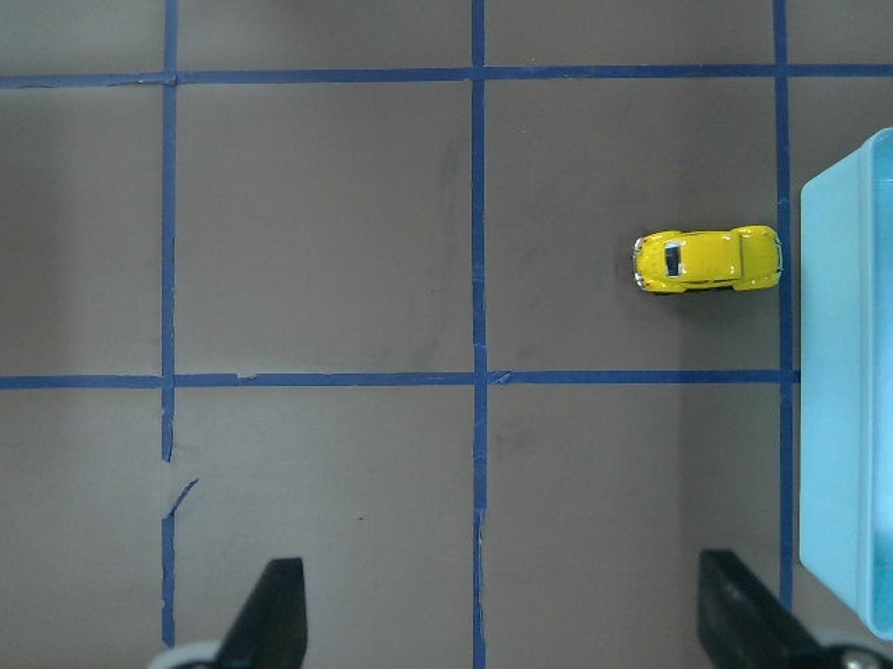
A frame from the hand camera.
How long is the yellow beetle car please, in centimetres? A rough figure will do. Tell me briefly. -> The span of the yellow beetle car along its longest direction is 11cm.
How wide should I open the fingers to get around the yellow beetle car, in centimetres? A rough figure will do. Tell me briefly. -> Measured across, the yellow beetle car comes to 4cm.
